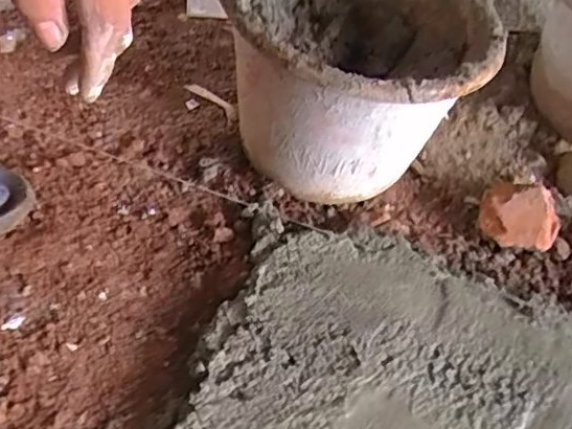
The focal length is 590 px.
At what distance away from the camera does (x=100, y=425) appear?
48.1 cm

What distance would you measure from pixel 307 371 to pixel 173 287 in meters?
0.16

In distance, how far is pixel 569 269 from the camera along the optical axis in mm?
663

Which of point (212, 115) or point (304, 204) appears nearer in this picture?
point (304, 204)

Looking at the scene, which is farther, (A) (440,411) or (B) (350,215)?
(B) (350,215)

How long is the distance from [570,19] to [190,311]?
0.49 m

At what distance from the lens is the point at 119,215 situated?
1.961 feet

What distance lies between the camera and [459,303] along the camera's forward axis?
558 millimetres

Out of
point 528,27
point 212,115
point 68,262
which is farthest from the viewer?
point 528,27

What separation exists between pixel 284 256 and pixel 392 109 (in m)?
0.17

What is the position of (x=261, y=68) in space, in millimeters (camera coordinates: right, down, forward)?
(-22, -132, 533)

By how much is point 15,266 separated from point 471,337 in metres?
0.42

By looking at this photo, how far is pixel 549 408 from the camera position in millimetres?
500

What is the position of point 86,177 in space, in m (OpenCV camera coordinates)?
(-0.213, -0.040, 0.618)

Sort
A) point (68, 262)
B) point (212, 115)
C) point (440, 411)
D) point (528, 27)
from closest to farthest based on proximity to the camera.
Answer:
point (440, 411) → point (68, 262) → point (212, 115) → point (528, 27)

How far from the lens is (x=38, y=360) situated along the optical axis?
49.8 cm

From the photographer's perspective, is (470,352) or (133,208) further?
(133,208)

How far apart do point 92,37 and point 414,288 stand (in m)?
0.38

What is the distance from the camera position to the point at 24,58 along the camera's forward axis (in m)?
0.73

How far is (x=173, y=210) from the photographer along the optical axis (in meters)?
0.61

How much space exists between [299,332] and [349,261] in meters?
0.10

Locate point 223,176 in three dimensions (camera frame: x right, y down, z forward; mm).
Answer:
(-69, -42, 646)

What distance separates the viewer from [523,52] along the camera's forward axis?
82.1cm
